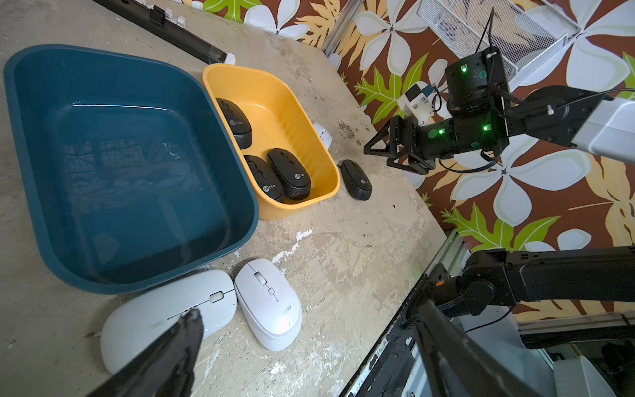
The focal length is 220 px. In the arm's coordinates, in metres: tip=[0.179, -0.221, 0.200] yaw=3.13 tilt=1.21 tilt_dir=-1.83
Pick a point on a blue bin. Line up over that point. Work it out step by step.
Blue bin: at (142, 199)
Where the gripper would land: (210, 354)
Gap right in the picture ≈ -0.113 m
Gap up in the picture ≈ 0.131 m
Picture right, in the arm's axes = (cos(yaw), sin(yaw)) = (cos(3.13), sin(3.13)) = (-1.000, 0.012)
Picture up, in the arm's axes = (-sin(yaw), cos(yaw)) = (-0.012, -1.000)
Move = gap right × picture right + gap up × picture up = -0.113 × (-1.000, 0.012) + 0.131 × (-0.012, -1.000) = (0.111, -0.132) m
Target = tip + move = (0.179, -0.221) + (0.111, -0.132) = (0.290, -0.353) m
Distance to move = √(0.111² + (-0.132)²) = 0.172 m
Lined up before moving (within 0.02 m)? 0.172 ≥ 0.02, so no
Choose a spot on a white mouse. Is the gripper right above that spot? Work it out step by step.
White mouse: at (144, 317)
Where the gripper would land: (210, 354)
Gap right in the picture ≈ -0.065 m
Gap up in the picture ≈ 0.019 m
Picture right, in the arm's axes = (cos(yaw), sin(yaw)) = (cos(3.13), sin(3.13)) = (-1.000, 0.012)
Picture up, in the arm's axes = (-sin(yaw), cos(yaw)) = (-0.012, -1.000)
Move = gap right × picture right + gap up × picture up = -0.065 × (-1.000, 0.012) + 0.019 × (-0.012, -1.000) = (0.065, -0.020) m
Target = tip + move = (0.179, -0.221) + (0.065, -0.020) = (0.244, -0.241) m
Distance to move = √(0.065² + (-0.020)²) = 0.068 m
Lined up (within 0.02 m)? 0.068 ≥ 0.02, so no
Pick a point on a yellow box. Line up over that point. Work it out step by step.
Yellow box: at (283, 128)
Where the gripper would land: (210, 354)
Gap right in the picture ≈ 0.036 m
Gap up in the picture ≈ 0.345 m
Picture right, in the arm's axes = (cos(yaw), sin(yaw)) = (cos(3.13), sin(3.13)) = (-1.000, 0.012)
Picture up, in the arm's axes = (-sin(yaw), cos(yaw)) = (-0.012, -1.000)
Move = gap right × picture right + gap up × picture up = 0.036 × (-1.000, 0.012) + 0.345 × (-0.012, -1.000) = (-0.040, -0.345) m
Target = tip + move = (0.179, -0.221) + (-0.040, -0.345) = (0.139, -0.566) m
Distance to move = √((-0.040)² + (-0.345)²) = 0.347 m
Lined up before moving (within 0.02 m)? 0.347 ≥ 0.02, so no
